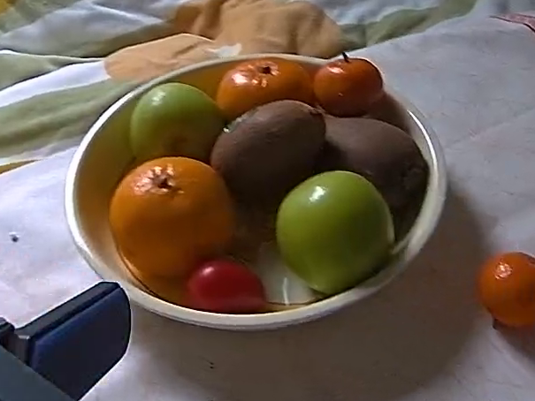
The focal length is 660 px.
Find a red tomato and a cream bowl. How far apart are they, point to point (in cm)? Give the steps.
Red tomato: at (224, 285), depth ≈ 28.6 cm
Cream bowl: at (431, 184), depth ≈ 33.5 cm
Offset in the image plane ≈ 10.7 cm
Depth offset = 33.5 − 28.6 = 4.9 cm
Straight-line distance = √(offset in the image plane² + depth offset²) = √(10.7² + 4.9²) = 11.8 cm
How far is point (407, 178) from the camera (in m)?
0.336
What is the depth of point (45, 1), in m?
0.816
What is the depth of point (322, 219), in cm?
28.9
